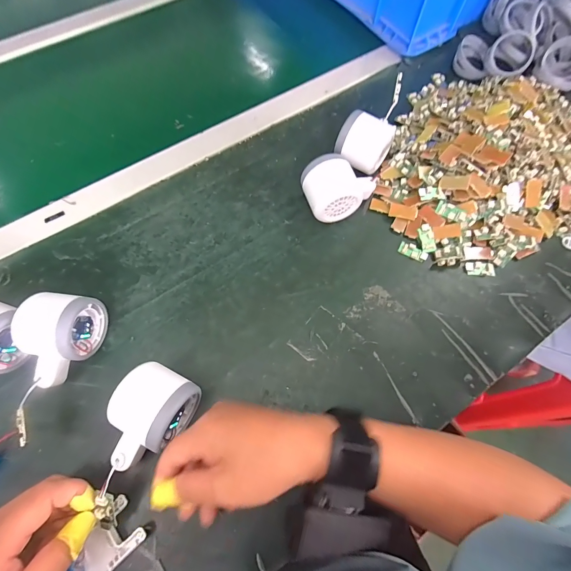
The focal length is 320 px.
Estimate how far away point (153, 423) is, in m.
0.243
